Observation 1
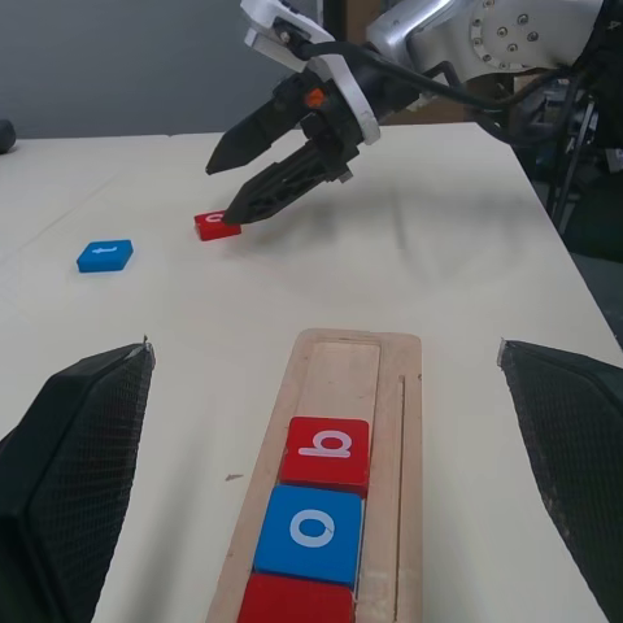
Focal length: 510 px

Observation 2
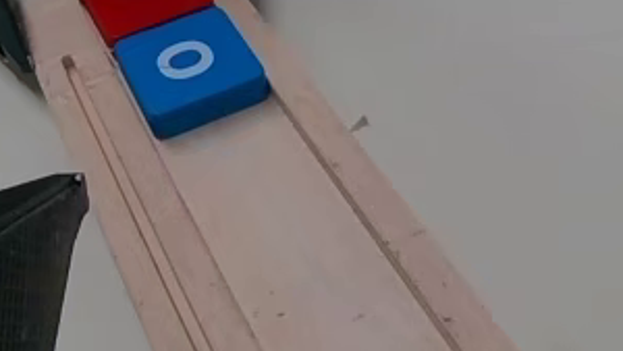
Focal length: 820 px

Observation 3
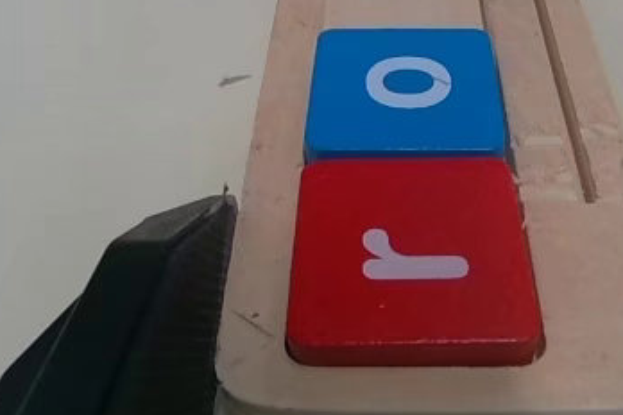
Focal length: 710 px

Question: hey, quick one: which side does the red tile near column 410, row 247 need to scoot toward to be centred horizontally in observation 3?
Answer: Left.

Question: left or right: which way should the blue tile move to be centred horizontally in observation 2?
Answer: Right.

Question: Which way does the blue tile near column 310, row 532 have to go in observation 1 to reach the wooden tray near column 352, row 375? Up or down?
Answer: Up.

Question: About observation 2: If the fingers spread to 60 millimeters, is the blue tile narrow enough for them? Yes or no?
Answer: Yes.

